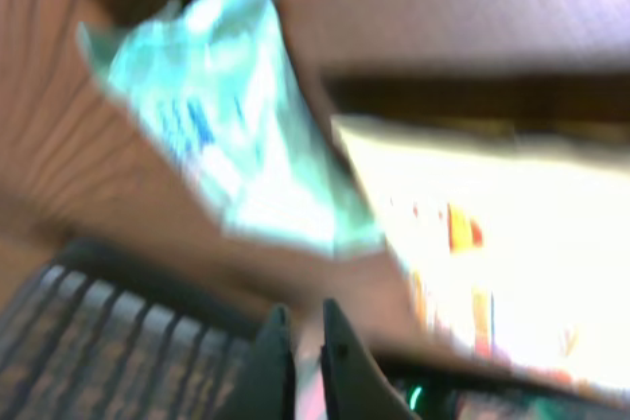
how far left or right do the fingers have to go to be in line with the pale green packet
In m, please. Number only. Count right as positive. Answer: -0.027
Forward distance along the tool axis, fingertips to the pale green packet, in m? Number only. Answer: 0.046
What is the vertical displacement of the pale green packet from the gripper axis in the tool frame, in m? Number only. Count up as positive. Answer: 0.048
